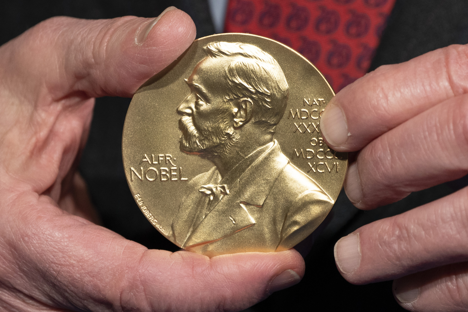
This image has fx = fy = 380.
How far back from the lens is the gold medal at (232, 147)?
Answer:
114 mm
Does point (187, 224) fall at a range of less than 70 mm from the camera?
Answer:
no
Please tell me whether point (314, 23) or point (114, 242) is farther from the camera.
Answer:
point (314, 23)
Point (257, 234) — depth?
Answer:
116 mm
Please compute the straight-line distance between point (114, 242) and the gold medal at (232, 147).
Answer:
43 mm
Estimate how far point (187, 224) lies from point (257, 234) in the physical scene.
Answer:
21 mm
